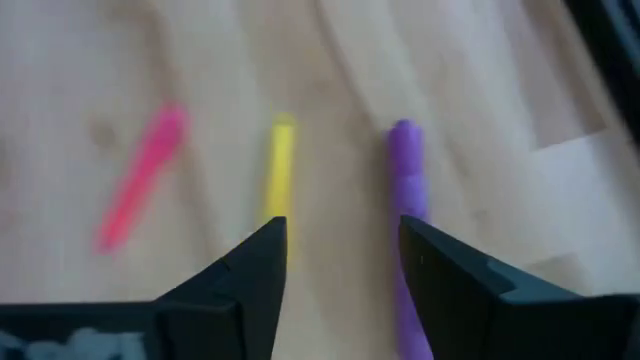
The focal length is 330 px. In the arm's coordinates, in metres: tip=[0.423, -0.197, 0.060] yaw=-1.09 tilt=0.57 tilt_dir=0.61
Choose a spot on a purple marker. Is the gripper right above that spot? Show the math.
Purple marker: at (405, 134)
Going straight down, the gripper lands at: (348, 237)
Gap right in the picture ~ 0.030 m
Gap up in the picture ~ 0.052 m
Picture right, in the arm's axes = (cos(yaw), sin(yaw)) = (cos(-1.09), sin(-1.09)) = (0.462, -0.887)
Picture up, in the arm's axes = (-sin(yaw), cos(yaw)) = (0.887, 0.462)
Move = gap right * picture right + gap up * picture up = 0.030 * (0.462, -0.887) + 0.052 * (0.887, 0.462) = (0.060, -0.003) m
Goal = tip + move = (0.423, -0.197) + (0.060, -0.003) = (0.483, -0.200) m
Length of the move = sqrt(0.060**2 + (-0.003)**2) = 0.060 m
Lined up (within 0.02 m)? 0.060 >= 0.02, so no
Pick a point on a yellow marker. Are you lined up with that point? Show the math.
Yellow marker: at (283, 131)
Going straight down, the gripper lands at: (348, 237)
Gap right in the picture ~ -0.035 m
Gap up in the picture ~ 0.057 m
Picture right, in the arm's axes = (cos(yaw), sin(yaw)) = (cos(-1.09), sin(-1.09)) = (0.462, -0.887)
Picture up, in the arm's axes = (-sin(yaw), cos(yaw)) = (0.887, 0.462)
Move = gap right * picture right + gap up * picture up = -0.035 * (0.462, -0.887) + 0.057 * (0.887, 0.462) = (0.034, 0.057) m
Goal = tip + move = (0.423, -0.197) + (0.034, 0.057) = (0.457, -0.140) m
Length of the move = sqrt(0.034**2 + 0.057**2) = 0.066 m
Lined up (within 0.02 m)? 0.066 >= 0.02, so no
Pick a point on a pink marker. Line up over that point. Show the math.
Pink marker: at (163, 138)
Going straight down, the gripper lands at: (348, 237)
Gap right in the picture ~ -0.102 m
Gap up in the picture ~ 0.055 m
Picture right, in the arm's axes = (cos(yaw), sin(yaw)) = (cos(-1.09), sin(-1.09)) = (0.462, -0.887)
Picture up, in the arm's axes = (-sin(yaw), cos(yaw)) = (0.887, 0.462)
Move = gap right * picture right + gap up * picture up = -0.102 * (0.462, -0.887) + 0.055 * (0.887, 0.462) = (0.002, 0.116) m
Goal = tip + move = (0.423, -0.197) + (0.002, 0.116) = (0.425, -0.081) m
Length of the move = sqrt(0.002**2 + 0.116**2) = 0.116 m
Lined up already (within 0.02 m)? 0.116 >= 0.02, so no
